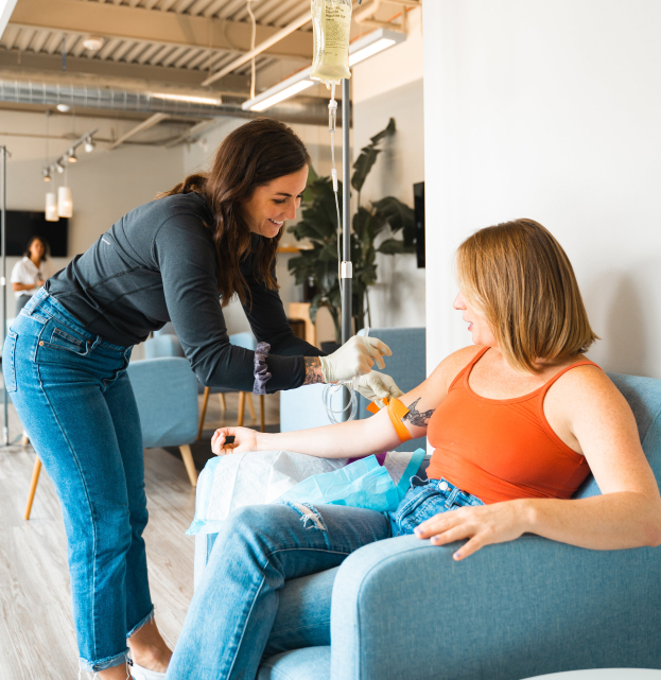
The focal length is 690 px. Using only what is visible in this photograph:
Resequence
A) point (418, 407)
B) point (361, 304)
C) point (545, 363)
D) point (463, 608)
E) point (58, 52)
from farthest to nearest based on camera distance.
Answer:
point (58, 52) > point (361, 304) > point (418, 407) > point (545, 363) > point (463, 608)

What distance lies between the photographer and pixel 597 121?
56.9 inches

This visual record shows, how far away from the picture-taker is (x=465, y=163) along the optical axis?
72.1 inches

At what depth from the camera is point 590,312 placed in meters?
1.52

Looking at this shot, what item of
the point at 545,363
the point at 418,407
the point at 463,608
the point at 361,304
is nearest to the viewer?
the point at 463,608

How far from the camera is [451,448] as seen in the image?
4.44ft

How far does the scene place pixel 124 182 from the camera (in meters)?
9.47

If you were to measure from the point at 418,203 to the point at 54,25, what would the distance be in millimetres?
3439

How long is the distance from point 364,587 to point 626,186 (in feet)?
3.19

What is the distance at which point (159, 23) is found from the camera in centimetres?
609

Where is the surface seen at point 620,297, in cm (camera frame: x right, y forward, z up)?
(60, 144, 9)

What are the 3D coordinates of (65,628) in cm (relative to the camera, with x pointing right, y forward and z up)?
(-78, 204, -85)

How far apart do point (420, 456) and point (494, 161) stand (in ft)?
2.49

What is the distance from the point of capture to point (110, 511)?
1.47 m

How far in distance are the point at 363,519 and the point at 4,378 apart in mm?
886

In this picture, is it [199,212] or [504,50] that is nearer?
[199,212]

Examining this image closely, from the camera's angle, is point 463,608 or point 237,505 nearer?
point 463,608

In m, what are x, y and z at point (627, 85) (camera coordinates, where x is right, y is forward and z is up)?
(0.59, 1.37, 0.50)

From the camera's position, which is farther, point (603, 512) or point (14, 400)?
point (14, 400)

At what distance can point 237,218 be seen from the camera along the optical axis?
145cm

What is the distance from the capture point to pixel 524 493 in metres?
1.23

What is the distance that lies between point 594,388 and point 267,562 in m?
0.62

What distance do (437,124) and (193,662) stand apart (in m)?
1.48
